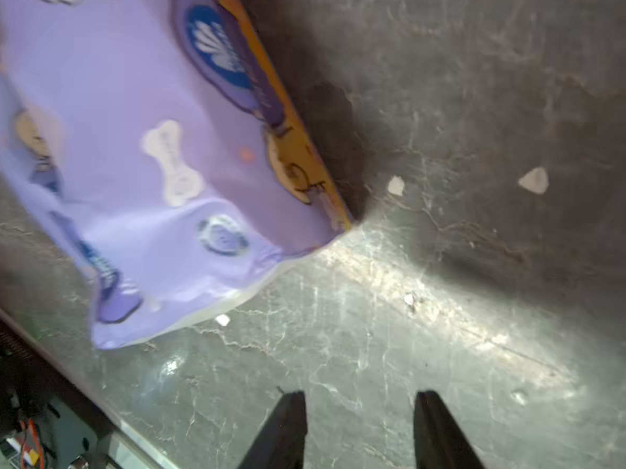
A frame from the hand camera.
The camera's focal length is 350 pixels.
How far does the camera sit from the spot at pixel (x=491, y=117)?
11.3 cm.
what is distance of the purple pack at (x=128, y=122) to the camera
10.4 cm.
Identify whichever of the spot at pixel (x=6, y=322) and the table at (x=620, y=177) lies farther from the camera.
The spot at pixel (x=6, y=322).
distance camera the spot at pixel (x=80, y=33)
10.5 cm.
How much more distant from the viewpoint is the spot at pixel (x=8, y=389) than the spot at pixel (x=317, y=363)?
11.2 cm.
